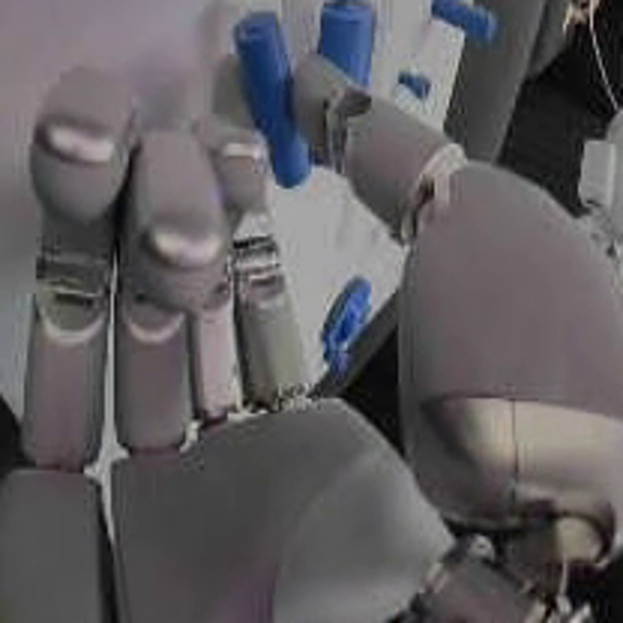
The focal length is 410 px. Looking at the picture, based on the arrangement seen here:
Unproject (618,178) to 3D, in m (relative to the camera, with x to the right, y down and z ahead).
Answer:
(0.288, -0.081, 0.303)

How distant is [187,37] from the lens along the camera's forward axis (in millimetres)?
117

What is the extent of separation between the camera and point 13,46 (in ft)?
0.254

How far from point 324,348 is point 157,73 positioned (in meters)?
0.283

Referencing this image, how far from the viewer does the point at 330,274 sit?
0.309 meters

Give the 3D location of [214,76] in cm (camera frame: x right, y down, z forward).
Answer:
(-3.7, -6.8, 13.4)

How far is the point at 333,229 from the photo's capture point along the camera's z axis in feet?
0.891

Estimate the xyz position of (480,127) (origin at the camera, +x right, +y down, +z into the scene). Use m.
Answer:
(0.233, -0.191, 0.491)

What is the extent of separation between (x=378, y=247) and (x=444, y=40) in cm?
15.9

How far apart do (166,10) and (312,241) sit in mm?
163

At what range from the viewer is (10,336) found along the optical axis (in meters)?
0.122

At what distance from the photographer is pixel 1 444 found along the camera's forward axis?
0.471 ft

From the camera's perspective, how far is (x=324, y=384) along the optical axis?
458mm

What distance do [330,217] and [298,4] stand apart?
0.128 meters

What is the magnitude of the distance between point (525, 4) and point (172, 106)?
0.538 meters

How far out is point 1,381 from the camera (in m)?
0.128

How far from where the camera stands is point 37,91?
0.090m
